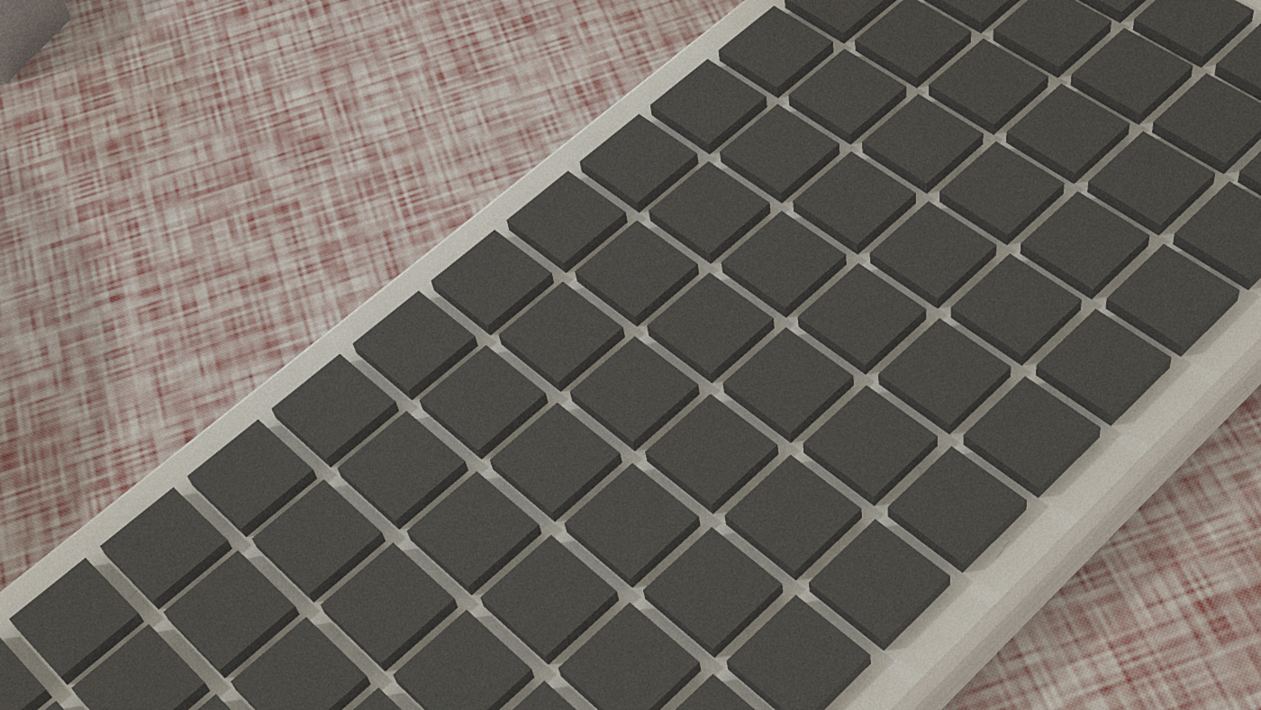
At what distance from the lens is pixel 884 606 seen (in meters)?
0.32

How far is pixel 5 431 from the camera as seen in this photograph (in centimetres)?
38.0

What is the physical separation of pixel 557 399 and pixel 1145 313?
10.3cm

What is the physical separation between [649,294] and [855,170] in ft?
0.15

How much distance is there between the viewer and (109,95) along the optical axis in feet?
1.41

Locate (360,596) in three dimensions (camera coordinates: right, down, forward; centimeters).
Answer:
(-4.5, 4.0, 32.9)

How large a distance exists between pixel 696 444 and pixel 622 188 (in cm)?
6.0

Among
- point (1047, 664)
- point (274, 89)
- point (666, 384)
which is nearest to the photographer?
point (1047, 664)

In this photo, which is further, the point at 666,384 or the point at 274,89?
the point at 274,89

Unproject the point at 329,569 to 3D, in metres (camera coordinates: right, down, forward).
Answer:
(-0.050, 0.036, 0.332)

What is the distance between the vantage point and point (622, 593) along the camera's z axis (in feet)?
1.07

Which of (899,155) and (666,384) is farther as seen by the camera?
(899,155)

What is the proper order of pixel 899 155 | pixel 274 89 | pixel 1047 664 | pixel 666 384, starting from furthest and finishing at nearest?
1. pixel 274 89
2. pixel 899 155
3. pixel 666 384
4. pixel 1047 664

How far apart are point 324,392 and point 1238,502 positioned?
0.16 m

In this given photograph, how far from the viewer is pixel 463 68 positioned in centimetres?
42.3

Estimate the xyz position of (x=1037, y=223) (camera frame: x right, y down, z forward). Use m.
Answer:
(0.074, -0.024, 0.361)

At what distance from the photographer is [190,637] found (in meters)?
0.33

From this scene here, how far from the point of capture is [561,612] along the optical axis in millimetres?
322

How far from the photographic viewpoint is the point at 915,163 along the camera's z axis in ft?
1.21

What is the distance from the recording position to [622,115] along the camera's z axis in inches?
15.34

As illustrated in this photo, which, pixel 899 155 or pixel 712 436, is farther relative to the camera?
pixel 899 155

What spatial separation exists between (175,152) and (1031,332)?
0.608ft

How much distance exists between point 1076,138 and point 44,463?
0.20 metres
